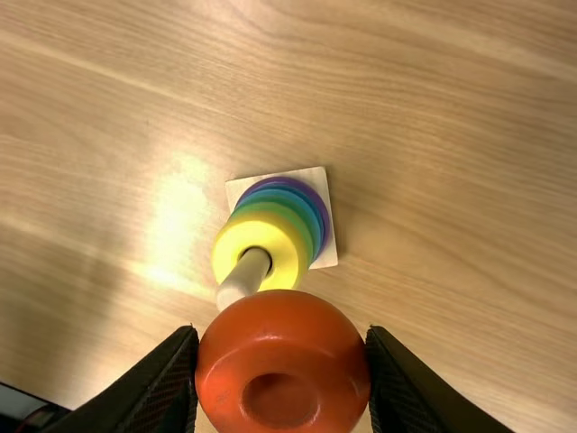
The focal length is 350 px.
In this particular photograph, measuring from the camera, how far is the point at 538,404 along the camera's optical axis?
0.32 metres

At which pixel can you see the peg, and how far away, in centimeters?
(244, 274), 14.4 centimeters

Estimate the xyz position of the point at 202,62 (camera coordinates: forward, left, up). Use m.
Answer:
(0.295, 0.068, 0.132)

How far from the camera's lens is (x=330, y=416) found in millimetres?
82

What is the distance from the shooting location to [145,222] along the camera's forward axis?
1.066 ft

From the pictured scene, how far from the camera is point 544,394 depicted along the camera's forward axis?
314 mm

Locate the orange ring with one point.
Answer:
(279, 352)

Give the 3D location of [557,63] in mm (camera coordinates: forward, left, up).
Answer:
(267, -212, 119)

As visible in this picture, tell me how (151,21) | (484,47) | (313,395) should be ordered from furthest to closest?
1. (151,21)
2. (484,47)
3. (313,395)

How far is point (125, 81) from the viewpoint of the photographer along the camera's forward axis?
304 millimetres

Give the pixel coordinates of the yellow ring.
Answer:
(270,236)

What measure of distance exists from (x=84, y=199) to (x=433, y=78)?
325mm

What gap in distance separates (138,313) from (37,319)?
0.366 ft

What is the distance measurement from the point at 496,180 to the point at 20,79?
426 mm

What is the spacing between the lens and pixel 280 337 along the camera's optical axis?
80mm

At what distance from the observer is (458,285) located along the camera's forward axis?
0.30 m

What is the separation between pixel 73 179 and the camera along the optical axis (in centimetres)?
32.5

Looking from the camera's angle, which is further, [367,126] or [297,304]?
[367,126]

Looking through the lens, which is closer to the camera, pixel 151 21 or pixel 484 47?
pixel 484 47

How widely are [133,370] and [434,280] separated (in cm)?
28.9
